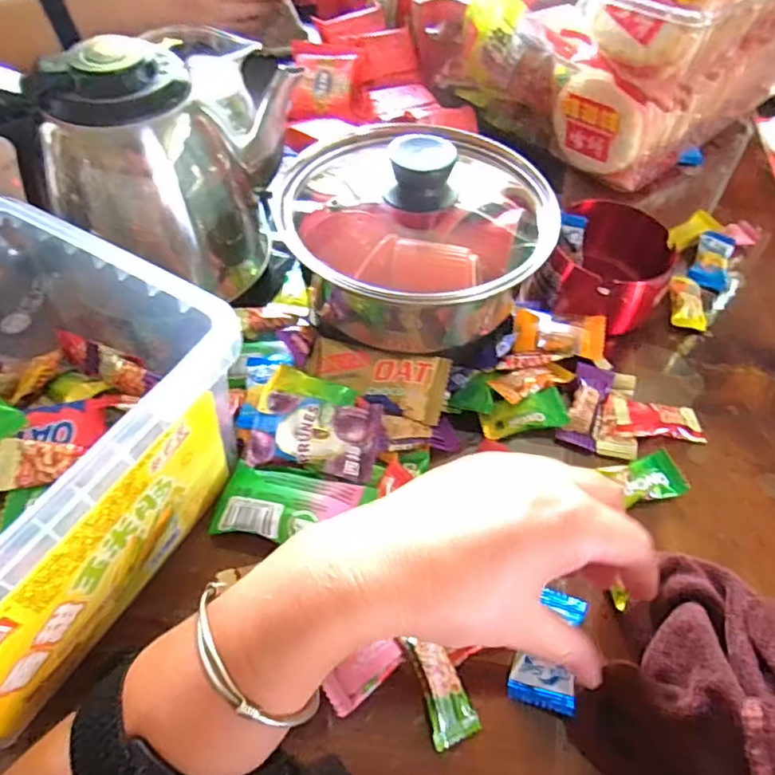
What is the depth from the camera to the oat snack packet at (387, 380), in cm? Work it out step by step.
Opposite edges: (311, 351), (446, 396)
Real size parallel to the image plane ≈ 8.5 cm
Apparent size = √((446 − 311)² + (396 − 351)²) = 142 px
Focal length ≈ 570 px
Distance = focal length × real size / apparent size = 570 × 8.5 / 142 = 34.1 cm
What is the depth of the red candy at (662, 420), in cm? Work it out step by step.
Opposite edges: (605, 414), (703, 430)
Real size parallel to the image plane ≈ 6.1 cm
Apparent size = √((703 − 605)² + (430 − 414)²) = 99 px
Distance = focal length × real size / apparent size = 570 × 6.1 / 99 = 35.1 cm
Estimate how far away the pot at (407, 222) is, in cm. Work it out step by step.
Opposite edges: (273, 216), (560, 216)
Real size parallel to the image plane ≈ 17.2 cm
Apparent size = 560 − 273 = 287 px
Distance = focal length × real size / apparent size = 570 × 17.2 / 287 = 34.2 cm
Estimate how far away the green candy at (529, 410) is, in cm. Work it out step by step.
Opposite edges: (481, 426), (567, 405)
Real size parallel to the image plane ≈ 5.4 cm
Apparent size = √((567 − 481)² + (426 − 405)²) = 89 px
Distance = focal length × real size / apparent size = 570 × 5.4 / 89 = 34.6 cm
